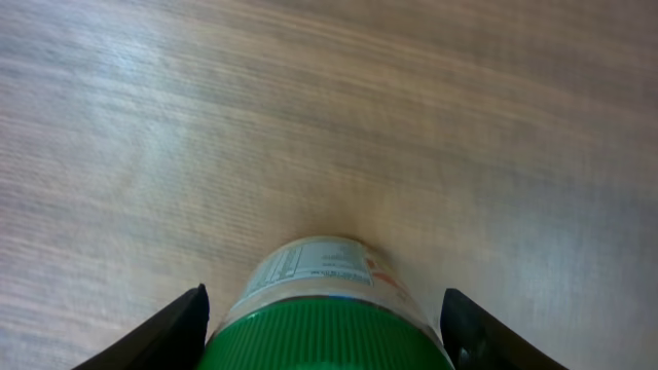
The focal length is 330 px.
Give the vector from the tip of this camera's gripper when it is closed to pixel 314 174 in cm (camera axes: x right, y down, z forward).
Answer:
(-0.4, -3.9, 3.8)

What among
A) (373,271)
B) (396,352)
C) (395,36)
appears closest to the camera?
(396,352)

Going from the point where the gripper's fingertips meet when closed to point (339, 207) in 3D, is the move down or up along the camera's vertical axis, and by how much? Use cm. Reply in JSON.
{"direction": "up", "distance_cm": 2.6}

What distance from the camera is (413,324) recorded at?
0.254 feet

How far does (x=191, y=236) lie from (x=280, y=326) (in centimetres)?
8.2

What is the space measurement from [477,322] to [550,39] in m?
0.116

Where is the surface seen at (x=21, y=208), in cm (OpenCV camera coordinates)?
(-12.5, 1.0, 13.5)

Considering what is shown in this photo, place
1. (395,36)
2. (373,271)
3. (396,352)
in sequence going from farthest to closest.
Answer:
(395,36)
(373,271)
(396,352)

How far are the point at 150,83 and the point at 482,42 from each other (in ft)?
0.430

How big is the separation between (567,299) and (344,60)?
0.133m

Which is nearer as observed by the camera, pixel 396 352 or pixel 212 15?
pixel 396 352

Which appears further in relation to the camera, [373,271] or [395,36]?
[395,36]

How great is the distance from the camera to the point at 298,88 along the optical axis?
131mm

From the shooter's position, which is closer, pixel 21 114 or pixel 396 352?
pixel 396 352

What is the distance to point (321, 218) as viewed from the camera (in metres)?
0.134

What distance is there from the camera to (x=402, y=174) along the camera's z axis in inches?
5.22

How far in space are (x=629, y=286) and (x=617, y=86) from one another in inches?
3.17

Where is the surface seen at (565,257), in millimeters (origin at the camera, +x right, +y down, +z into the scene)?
(98, 30, 134)

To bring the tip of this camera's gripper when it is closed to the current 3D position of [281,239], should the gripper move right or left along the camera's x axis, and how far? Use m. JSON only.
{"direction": "left", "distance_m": 0.018}

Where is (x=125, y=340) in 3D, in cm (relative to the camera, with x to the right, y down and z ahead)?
(-3.9, 3.1, 6.4)

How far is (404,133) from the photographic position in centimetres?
13.1

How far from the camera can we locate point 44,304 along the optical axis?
13.8 cm

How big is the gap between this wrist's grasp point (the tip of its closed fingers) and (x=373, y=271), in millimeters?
18

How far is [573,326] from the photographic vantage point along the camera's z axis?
0.136 metres

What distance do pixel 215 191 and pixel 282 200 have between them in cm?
2.7

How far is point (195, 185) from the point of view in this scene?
0.134 meters

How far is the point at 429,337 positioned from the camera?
0.077 m
